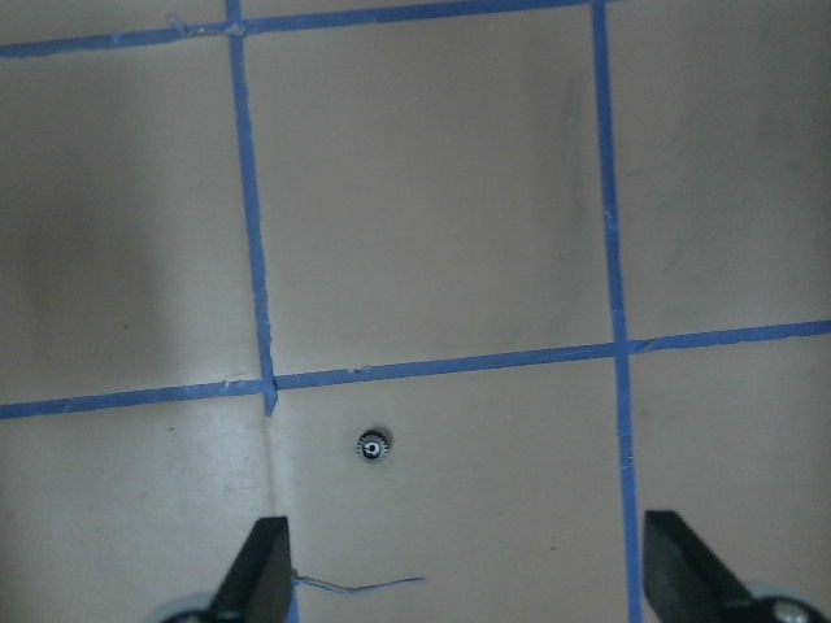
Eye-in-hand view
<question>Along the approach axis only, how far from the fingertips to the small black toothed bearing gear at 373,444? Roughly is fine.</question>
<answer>Something like 10 inches.</answer>
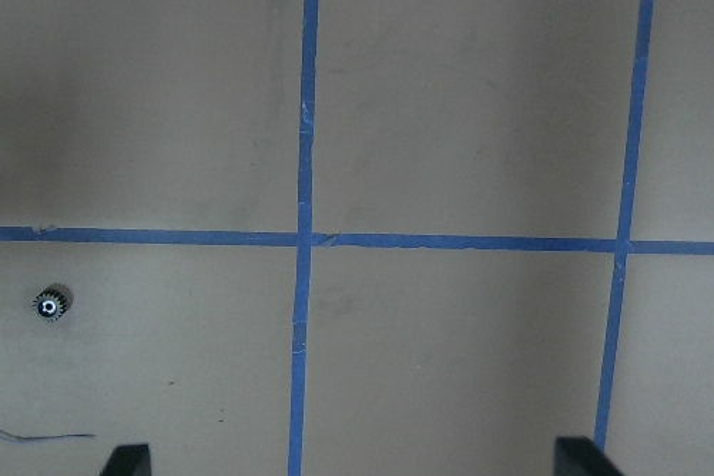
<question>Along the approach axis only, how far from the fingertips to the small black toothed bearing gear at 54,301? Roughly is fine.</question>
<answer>Something like 12 inches.</answer>
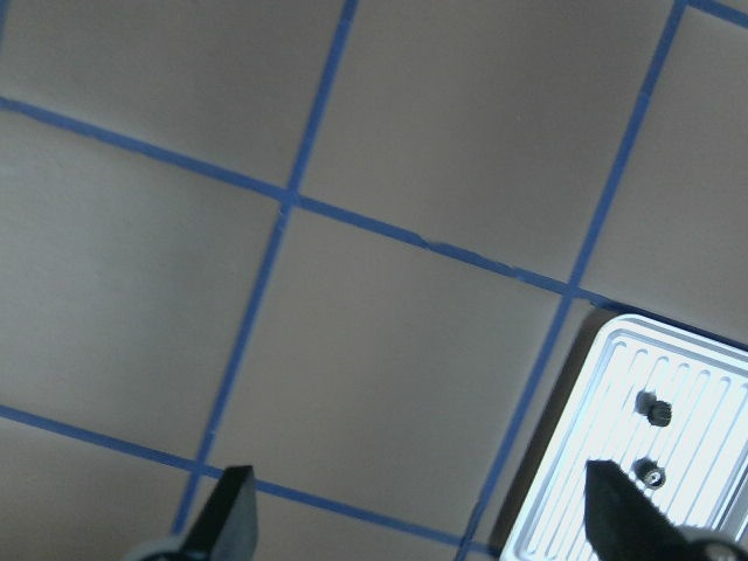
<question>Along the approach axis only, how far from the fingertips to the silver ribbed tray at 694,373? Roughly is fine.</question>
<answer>Something like 12 inches.</answer>
